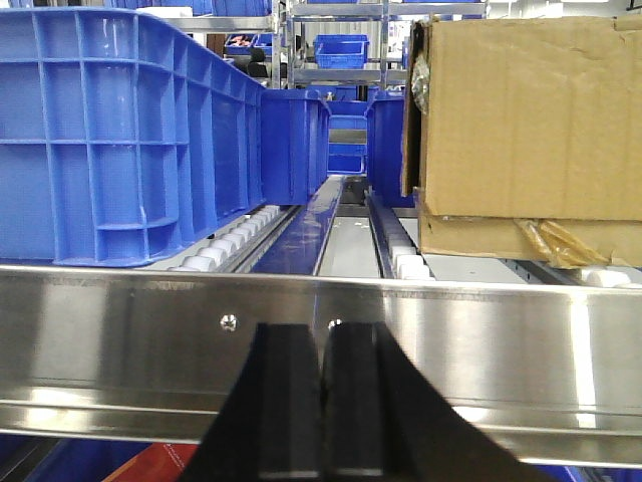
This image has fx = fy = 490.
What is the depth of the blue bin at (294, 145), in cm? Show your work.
Physical span ~ 16.9 cm
Edges: (294, 89), (294, 204)
Span in pixels = 204 - 89 = 115 px
Depth = focal length * physical span / span in pixels = 490 * 16.9 / 115 = 72.0 cm
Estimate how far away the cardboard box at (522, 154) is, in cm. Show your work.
Physical span ~ 18.5 cm
Edges: (522, 20), (522, 258)
Span in pixels = 258 - 20 = 238 px
Depth = focal length * physical span / span in pixels = 490 * 18.5 / 238 = 38.1 cm
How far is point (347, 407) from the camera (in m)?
0.084
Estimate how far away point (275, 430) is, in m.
0.076
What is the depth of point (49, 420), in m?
0.278
